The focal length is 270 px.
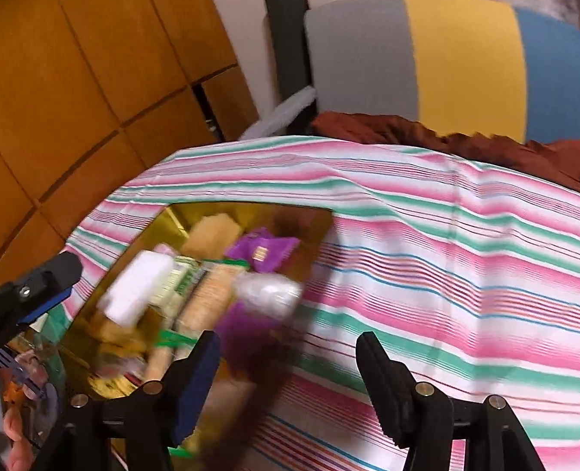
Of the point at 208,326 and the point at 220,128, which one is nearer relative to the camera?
the point at 208,326

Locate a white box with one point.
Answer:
(137, 287)

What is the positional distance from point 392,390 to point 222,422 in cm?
16.6

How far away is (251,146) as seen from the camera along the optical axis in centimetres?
54.8

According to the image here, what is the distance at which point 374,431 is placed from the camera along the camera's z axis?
136 millimetres

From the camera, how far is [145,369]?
19.9 cm

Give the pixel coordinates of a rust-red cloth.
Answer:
(504,145)

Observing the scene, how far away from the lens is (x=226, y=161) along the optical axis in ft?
1.75

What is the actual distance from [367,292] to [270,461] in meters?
0.16

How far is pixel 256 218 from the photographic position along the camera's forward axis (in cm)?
30.7

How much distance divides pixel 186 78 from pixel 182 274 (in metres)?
1.04

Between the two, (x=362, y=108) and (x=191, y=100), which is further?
(x=191, y=100)

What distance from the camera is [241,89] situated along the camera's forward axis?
123.7 cm

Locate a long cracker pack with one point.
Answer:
(206,300)

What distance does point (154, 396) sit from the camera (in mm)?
63

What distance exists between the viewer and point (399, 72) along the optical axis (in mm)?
693

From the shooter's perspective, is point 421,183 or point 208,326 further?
point 421,183

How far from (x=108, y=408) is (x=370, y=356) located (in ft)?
0.32

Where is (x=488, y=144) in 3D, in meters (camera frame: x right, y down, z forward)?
(0.311, -0.154, 0.316)

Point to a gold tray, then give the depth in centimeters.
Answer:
[168,218], 37.5 centimeters

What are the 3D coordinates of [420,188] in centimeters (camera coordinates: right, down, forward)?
(16.6, -6.3, 30.8)
